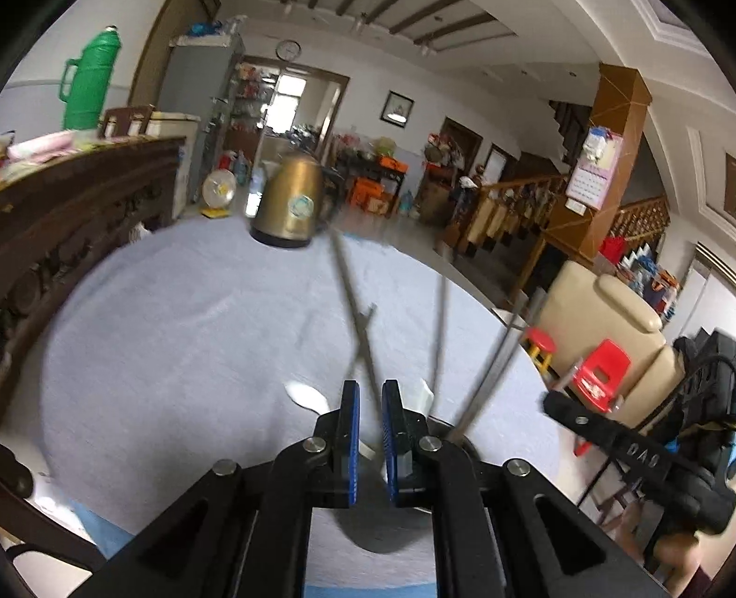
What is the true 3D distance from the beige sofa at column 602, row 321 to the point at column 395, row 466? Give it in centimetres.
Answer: Best guess: 204.5 centimetres.
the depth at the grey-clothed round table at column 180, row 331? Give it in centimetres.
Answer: Estimated at 31.6 centimetres.
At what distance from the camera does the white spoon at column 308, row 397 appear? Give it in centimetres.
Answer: Maybe 30.6 centimetres.
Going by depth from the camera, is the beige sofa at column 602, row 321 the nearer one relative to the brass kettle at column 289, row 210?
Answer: No.
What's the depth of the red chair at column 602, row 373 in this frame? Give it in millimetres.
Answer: Maybe 1304 millimetres.
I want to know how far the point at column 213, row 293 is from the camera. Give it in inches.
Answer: Approximately 16.1 inches.
